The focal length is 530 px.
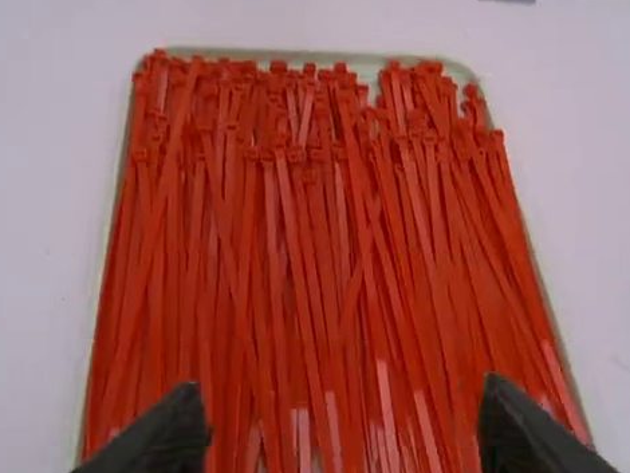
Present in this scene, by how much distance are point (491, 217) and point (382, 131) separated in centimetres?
9.6

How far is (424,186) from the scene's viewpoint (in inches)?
13.52

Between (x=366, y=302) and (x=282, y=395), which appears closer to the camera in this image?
(x=282, y=395)

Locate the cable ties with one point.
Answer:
[317, 278]

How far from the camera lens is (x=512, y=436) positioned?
76 millimetres

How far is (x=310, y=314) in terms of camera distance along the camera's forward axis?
298 mm

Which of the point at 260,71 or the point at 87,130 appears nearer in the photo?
the point at 87,130

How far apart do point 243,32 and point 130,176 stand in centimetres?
16.9

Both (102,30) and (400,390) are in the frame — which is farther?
(102,30)

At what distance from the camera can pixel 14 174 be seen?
330 millimetres

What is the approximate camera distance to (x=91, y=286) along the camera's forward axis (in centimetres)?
29.8

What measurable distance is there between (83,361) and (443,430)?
189 millimetres

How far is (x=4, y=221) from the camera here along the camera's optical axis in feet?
1.028

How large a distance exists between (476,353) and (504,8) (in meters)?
0.346

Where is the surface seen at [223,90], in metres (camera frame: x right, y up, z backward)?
(-0.064, 0.103, -0.368)

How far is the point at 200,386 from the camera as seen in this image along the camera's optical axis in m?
0.270

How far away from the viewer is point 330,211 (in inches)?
13.04

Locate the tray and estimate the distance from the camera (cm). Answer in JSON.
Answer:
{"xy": [452, 67], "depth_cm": 41.3}

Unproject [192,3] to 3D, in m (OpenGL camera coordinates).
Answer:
(-0.102, 0.194, -0.432)
